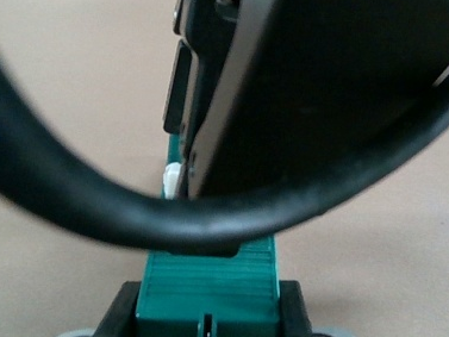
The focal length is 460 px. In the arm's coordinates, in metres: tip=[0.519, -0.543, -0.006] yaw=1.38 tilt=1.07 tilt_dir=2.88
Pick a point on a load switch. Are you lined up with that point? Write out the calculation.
Load switch: at (213, 288)
Where the gripper would land if it went straight down: (211, 307)
Error right in the image ~ -0.002 m
Error up in the image ~ -0.013 m, ignoring height (the point only appears above the landing spot because of the viewpoint)
Image right, in the arm's axes = (cos(yaw), sin(yaw)) = (cos(1.38), sin(1.38)) = (0.190, 0.982)
Image up, in the arm's axes = (-sin(yaw), cos(yaw)) = (-0.982, 0.190)
Move = error right * image right + error up * image up = -0.002 * (0.190, 0.982) + (-0.013) * (-0.982, 0.190) = (0.012, -0.004) m
Goal = tip + move = (0.519, -0.543) + (0.012, -0.004) = (0.531, -0.547) m
Distance to move = sqrt(0.012**2 + (-0.004)**2) = 0.013 m
Lined up (within 0.02 m)? 0.013 < 0.02, so yes
